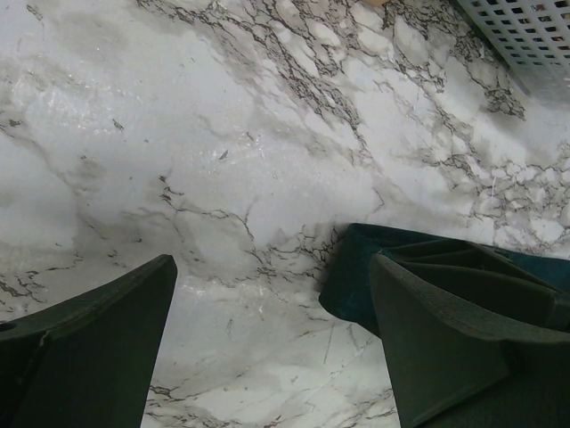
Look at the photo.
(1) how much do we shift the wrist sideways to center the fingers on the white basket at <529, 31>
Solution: right 174 millimeters
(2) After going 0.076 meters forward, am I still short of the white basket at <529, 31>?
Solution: yes
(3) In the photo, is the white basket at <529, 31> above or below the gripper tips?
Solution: above
